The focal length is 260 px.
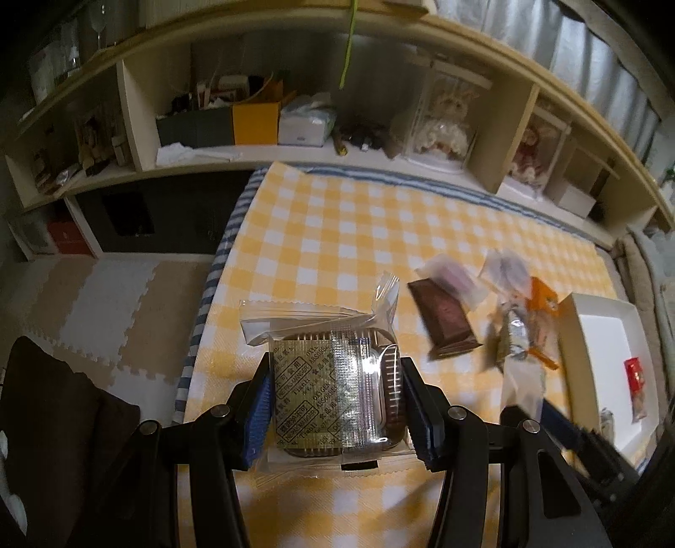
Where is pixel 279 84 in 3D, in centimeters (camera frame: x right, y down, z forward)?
(-10.8, -39.1, 37.0)

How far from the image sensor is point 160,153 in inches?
14.79

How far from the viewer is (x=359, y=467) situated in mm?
91

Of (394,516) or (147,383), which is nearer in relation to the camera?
(394,516)

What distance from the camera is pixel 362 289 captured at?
256 mm

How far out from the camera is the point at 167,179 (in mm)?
403

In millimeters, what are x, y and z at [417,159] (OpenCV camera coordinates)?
(145, -250, 430)

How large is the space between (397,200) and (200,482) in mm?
361

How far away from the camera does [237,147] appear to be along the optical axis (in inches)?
16.34

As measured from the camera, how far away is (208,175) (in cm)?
40.3

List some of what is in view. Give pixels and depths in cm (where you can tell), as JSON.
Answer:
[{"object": "white box", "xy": [607, 349]}, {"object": "foam floor mat", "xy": [96, 303]}, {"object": "yellow checked table", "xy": [338, 236], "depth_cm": 28.7}, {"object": "dark tray", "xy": [333, 392], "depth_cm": 9.5}, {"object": "red packet", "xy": [635, 372]}]

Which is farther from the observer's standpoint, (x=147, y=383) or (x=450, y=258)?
(x=147, y=383)

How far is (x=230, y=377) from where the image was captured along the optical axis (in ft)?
0.59

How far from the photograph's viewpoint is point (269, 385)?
0.10 m

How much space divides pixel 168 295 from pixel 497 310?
613mm

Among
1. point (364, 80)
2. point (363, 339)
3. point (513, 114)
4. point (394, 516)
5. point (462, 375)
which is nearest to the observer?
point (363, 339)

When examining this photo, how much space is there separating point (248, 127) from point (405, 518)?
0.58 m

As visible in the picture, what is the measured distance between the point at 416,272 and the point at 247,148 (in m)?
0.38
